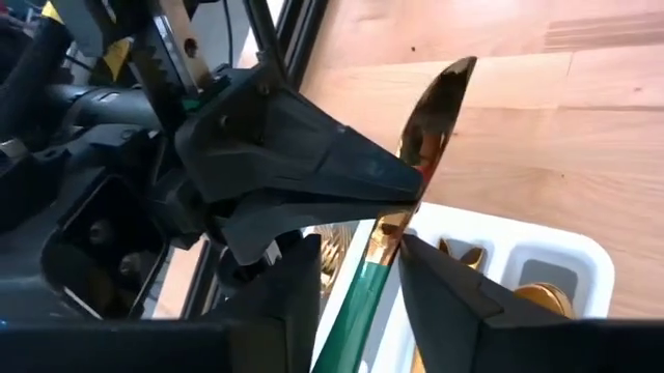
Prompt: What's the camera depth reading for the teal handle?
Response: Close to 4.2 inches.

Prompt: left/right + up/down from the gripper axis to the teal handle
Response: That's 0.1 inches left and 0.5 inches down.

